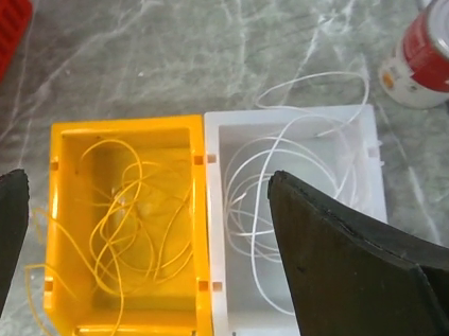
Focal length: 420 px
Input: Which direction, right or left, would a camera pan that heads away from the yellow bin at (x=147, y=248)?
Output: right
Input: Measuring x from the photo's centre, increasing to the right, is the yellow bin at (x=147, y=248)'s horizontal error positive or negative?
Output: negative
